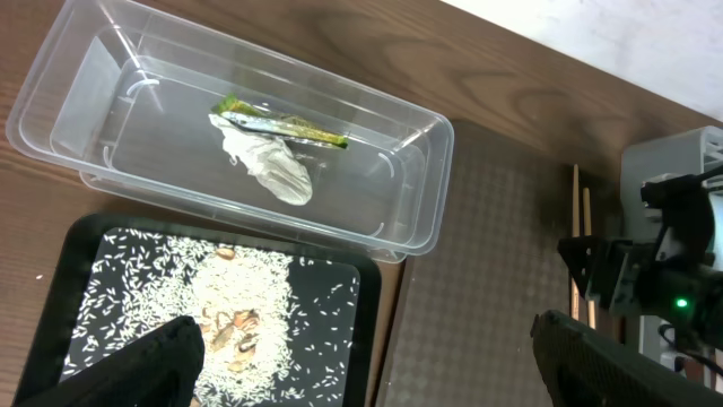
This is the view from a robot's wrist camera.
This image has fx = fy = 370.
the black tray located at (69, 295) depth:
31.0 cm
the spot at (480, 335) compared to the wrapper located at (282, 128), nearer:
The wrapper located at (282, 128)
the spot at (499, 294) range from camera:
43.9 cm
the brown tray located at (486, 260) z distance from camera:
44.1 cm
farther target (the spot at (469, 235), the spot at (33, 356)):
The spot at (469, 235)
distance from the wrapper located at (282, 128) to the black tray located at (69, 295):
23.4 cm
